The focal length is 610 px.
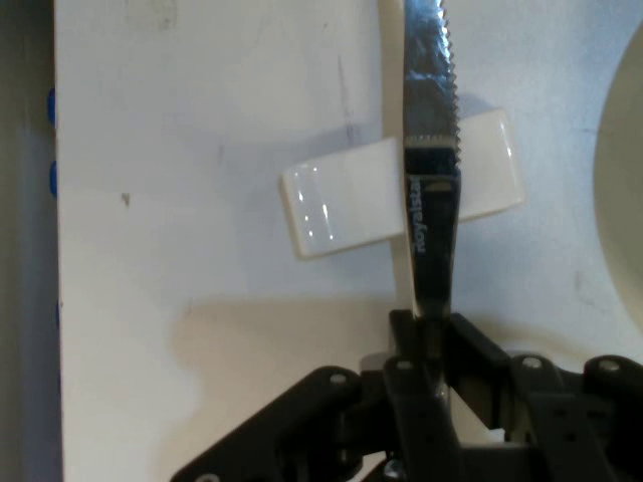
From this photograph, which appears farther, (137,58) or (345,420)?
(137,58)

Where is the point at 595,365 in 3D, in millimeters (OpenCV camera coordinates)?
(62, 28, 139)

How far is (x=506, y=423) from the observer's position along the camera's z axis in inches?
5.31

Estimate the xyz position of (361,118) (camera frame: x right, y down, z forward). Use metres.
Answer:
(0.013, -0.041, 0.206)

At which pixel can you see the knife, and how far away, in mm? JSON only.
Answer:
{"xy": [431, 151], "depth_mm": 173}

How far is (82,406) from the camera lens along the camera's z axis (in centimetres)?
22.2

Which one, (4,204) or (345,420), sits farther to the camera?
(4,204)

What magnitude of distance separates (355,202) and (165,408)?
0.101 meters

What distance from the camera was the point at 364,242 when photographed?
0.196 meters

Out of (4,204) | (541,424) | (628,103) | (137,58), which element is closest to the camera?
(541,424)

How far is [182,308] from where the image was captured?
0.709ft

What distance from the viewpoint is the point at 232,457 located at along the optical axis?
0.349ft

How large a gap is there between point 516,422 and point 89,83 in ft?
0.590

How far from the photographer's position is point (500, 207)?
188mm

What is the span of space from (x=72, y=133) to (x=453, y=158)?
0.136 metres

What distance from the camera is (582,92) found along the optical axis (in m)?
0.197

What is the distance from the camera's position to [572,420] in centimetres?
10.6

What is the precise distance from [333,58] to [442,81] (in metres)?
0.049
